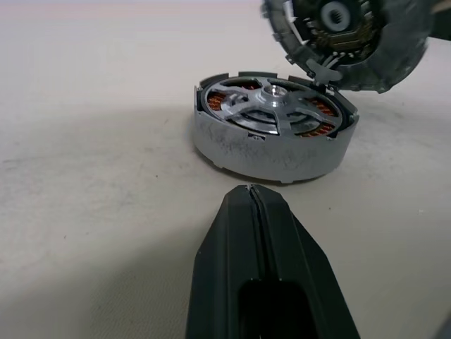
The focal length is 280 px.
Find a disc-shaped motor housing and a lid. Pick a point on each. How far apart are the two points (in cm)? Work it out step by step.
Disc-shaped motor housing: pixel (263, 126), depth ≈ 14.6 cm
Lid: pixel (354, 45), depth ≈ 14.2 cm
Difference in the image plane ≈ 6.2 cm
Depth difference = 14.6 − 14.2 = 0.4 cm
Total distance = √(difference in the image plane² + depth difference²) = √(6.2² + 0.4²) = 6.2 cm
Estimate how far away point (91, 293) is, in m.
0.093
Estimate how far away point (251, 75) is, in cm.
19.8
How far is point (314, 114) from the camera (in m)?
0.159
